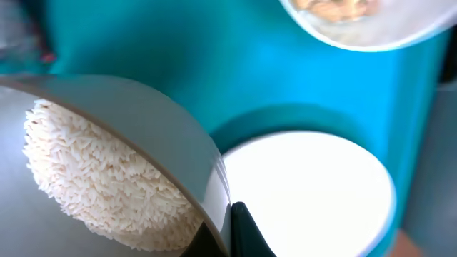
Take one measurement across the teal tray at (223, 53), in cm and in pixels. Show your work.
True size ≈ 29.2 cm
Edge pixels: (57, 56), (418, 147)
Apparent size = √((418 - 57)² + (147 - 56)²) = 372 px
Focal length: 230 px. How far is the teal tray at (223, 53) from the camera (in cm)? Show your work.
Distance from the camera = focal length × true size / apparent size = 230 × 29.2 / 372 = 18.1 cm
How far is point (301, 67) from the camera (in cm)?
17.4
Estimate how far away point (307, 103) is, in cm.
18.6
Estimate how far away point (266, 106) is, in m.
0.19
